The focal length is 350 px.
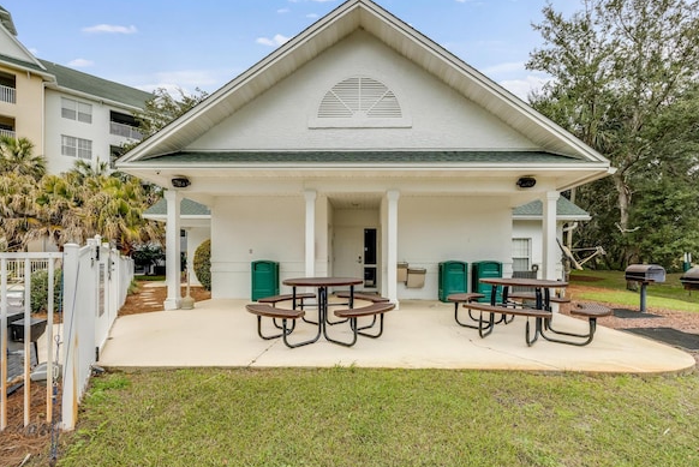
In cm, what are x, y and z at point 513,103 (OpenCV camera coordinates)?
(365, -288, 786)

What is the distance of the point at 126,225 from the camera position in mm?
12714

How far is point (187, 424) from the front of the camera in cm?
309

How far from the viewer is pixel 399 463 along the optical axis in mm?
2554

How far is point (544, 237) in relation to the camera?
8054 mm

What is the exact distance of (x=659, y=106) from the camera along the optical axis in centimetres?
1707

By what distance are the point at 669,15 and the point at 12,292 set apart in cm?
2630

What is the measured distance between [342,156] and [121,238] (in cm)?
940

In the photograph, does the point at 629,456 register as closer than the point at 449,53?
Yes

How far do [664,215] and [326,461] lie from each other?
21.1 meters

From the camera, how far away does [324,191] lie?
8.24m

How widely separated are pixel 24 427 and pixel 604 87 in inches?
892

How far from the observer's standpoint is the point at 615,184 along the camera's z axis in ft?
64.2

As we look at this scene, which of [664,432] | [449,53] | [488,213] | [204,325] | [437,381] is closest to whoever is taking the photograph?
[664,432]

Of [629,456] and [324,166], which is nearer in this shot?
[629,456]

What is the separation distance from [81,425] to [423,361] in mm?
3633

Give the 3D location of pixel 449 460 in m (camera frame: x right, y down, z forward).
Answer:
(0.74, 1.68, 2.58)

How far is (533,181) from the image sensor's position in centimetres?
780

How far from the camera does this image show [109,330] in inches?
246

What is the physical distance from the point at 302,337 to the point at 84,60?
4373 cm

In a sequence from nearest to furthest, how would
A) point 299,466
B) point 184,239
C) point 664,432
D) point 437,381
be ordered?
point 299,466
point 664,432
point 437,381
point 184,239

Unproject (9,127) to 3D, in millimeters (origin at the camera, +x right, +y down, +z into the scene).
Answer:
(-20191, -6257, 21401)

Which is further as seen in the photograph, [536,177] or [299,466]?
[536,177]
